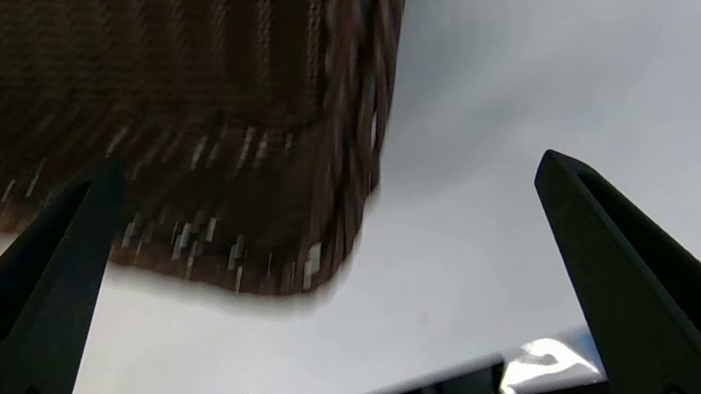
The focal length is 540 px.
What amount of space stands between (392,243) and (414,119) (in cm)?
8.3

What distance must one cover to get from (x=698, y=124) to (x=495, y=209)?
0.109 meters

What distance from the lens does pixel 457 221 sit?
34.8 centimetres

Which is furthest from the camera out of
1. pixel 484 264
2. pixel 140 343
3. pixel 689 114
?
pixel 140 343

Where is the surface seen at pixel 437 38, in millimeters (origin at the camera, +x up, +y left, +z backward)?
(89, -47, -311)

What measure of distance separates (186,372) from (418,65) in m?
0.303

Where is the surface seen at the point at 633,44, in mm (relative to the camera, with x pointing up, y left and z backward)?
(79, -144, -298)

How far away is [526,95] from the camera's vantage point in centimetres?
31.7

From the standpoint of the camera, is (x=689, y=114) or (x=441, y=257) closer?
(x=689, y=114)

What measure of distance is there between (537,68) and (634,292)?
0.238 meters

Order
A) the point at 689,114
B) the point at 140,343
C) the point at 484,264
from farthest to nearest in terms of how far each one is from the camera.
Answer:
1. the point at 140,343
2. the point at 484,264
3. the point at 689,114

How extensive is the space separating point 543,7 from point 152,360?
1.252 ft

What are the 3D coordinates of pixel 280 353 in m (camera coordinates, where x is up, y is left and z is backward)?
(-0.118, 0.054, -0.406)

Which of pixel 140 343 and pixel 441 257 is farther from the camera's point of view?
pixel 140 343

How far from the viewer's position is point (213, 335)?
413 mm

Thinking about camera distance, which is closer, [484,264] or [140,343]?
[484,264]

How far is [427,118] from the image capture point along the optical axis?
32.8cm

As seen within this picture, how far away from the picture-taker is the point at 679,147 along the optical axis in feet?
1.025

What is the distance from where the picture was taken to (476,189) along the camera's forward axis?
1.114ft

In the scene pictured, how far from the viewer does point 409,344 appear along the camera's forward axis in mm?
382

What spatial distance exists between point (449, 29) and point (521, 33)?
3.8 cm

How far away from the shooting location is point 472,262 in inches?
13.89

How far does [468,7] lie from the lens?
0.304 metres
